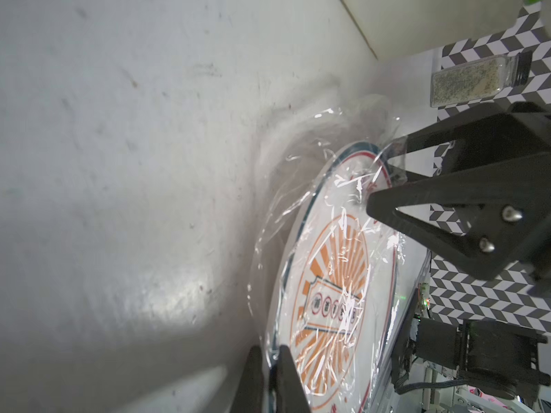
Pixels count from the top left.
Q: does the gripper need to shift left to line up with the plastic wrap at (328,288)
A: no
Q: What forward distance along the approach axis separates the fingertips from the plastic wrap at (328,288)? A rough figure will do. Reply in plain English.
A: The approach depth from the fingertips to the plastic wrap at (328,288) is about 0.04 m.
